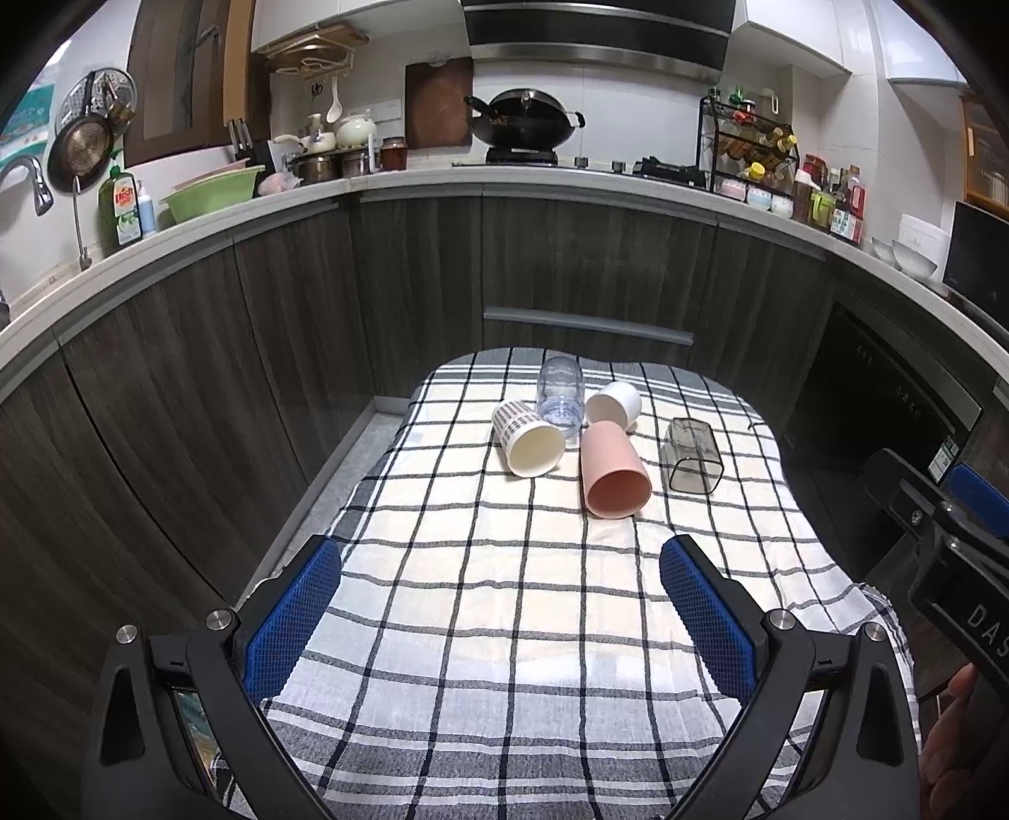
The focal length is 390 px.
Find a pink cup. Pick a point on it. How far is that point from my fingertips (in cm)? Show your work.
Where the fingertips would meet: pixel (499, 529), depth: about 13.1 cm
Pink cup: pixel (625, 491), depth: about 42.1 cm
Forward = object depth - fingertip depth = 42.1 - 13.1 = 29.0 cm
Right of the fingertips: about 14.2 cm
Down from the fingertips: about 3.7 cm
Straight-line distance = sqrt(forward^2 + right^2 + down^2) = sqrt(29.0^2 + 14.2^2 + 3.7^2) = 32.5 cm
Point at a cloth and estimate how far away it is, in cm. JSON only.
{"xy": [499, 656], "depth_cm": 29.2}
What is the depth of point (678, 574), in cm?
9.5
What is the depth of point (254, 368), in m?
0.690
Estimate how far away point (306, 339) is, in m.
0.858
